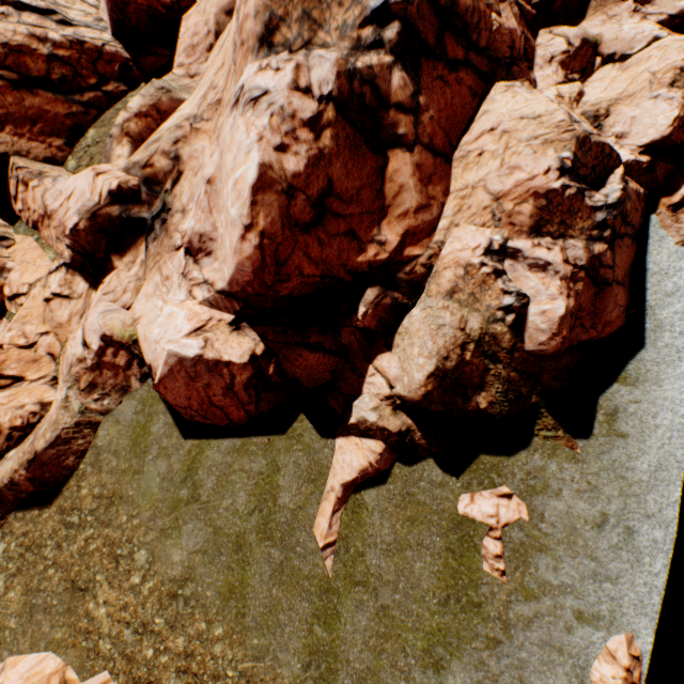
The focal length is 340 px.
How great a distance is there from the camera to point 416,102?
9.82 m

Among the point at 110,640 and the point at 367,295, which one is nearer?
the point at 367,295

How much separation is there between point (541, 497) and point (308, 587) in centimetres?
707

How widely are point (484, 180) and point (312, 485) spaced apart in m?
10.4

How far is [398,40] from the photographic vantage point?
31.1 ft

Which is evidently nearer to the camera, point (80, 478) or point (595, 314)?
point (595, 314)

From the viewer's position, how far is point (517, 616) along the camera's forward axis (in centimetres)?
853

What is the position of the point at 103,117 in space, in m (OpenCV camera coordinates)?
(-15.78, -14.86, 22.59)

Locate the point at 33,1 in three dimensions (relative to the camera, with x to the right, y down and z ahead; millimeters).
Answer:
(-19834, -21897, 22000)

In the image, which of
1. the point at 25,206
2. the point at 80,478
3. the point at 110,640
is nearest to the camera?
the point at 110,640

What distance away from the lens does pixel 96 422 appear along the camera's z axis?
1460cm

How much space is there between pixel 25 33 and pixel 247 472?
3048 centimetres

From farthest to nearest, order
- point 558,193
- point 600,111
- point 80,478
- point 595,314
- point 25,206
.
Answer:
1. point 25,206
2. point 80,478
3. point 600,111
4. point 595,314
5. point 558,193

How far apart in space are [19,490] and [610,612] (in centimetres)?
2093

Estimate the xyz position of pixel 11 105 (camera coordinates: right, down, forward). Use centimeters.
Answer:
(-2079, -1488, 2150)

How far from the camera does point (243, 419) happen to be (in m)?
12.2

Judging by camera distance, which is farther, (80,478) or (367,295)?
(80,478)

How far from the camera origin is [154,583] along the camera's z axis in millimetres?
11703

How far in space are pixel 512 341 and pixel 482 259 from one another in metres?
2.30

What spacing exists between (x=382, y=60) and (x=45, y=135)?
968 inches

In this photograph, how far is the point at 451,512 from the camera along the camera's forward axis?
9508mm

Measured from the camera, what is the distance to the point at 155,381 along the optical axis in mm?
12422

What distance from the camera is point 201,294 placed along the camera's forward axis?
1257cm
